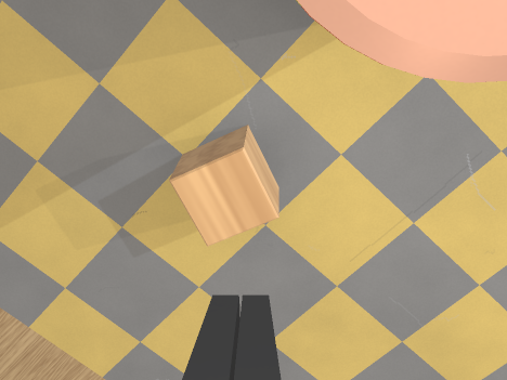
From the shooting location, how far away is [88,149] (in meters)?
0.199

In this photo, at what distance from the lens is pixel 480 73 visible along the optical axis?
6.5 centimetres

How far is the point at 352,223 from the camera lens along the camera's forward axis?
207 millimetres

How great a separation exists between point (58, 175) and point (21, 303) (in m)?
0.069

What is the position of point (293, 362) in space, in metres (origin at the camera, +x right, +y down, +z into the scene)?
(0.019, 0.081, 0.237)

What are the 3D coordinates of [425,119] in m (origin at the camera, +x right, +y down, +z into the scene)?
(0.064, -0.026, 0.189)

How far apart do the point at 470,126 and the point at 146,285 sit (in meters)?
0.148

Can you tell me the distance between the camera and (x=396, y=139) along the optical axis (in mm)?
192

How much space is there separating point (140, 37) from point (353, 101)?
8.0 cm

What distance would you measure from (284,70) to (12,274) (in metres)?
0.149

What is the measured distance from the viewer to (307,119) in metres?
0.190

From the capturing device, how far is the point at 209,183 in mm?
172

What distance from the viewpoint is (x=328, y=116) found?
19.0 cm

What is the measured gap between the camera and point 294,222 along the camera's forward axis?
20.8 centimetres

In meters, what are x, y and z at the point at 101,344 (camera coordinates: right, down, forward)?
(-0.072, 0.073, 0.237)

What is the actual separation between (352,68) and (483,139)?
0.188 feet

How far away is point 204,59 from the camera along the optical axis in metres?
0.183

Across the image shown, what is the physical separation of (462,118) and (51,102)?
0.154 m
